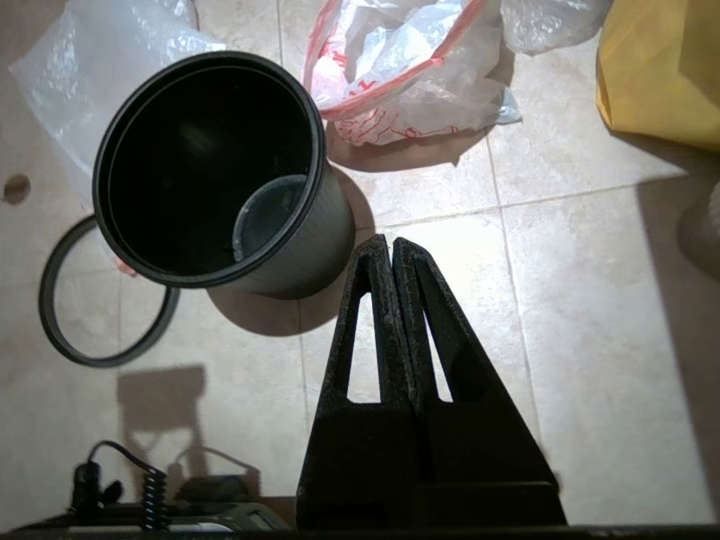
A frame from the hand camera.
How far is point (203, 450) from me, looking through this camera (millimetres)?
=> Around 705 millimetres.
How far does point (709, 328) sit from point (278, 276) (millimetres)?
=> Around 538 millimetres.
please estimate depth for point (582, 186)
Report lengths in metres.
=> Around 0.665 metres.
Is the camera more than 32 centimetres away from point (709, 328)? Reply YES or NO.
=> YES.
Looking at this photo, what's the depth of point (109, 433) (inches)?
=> Around 29.3 inches.
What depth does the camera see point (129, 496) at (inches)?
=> Around 28.1 inches.
